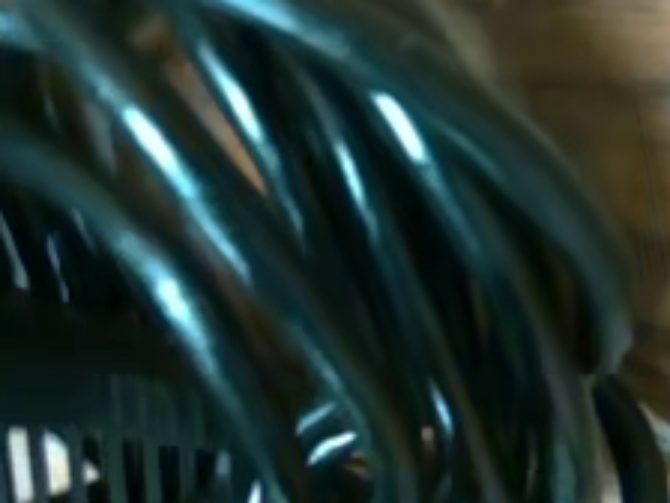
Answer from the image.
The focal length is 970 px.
camera to the spot at 124,100 distance pls
A rough figure will do. Answer: 0.08 meters.
Along the viewing direction, how far away is the spot at 435,360? A rough figure will do. Answer: 0.09 meters.
The spot at 498,61 to the spot at 124,100, how far? A rough figure will do. Answer: 0.04 meters.
Work out how far the spot at 498,61 is from the camera's viewpoint. A rough figure will do. Answer: 0.09 meters.
distance camera the spot at 288,489
A rough figure will do. Answer: 0.10 meters.
Depth estimate for the spot at 590,480, please. A rough figure will do. Answer: 0.10 meters.
What depth does the camera see the spot at 503,79 at? A rough figure will do. Answer: 0.09 meters.
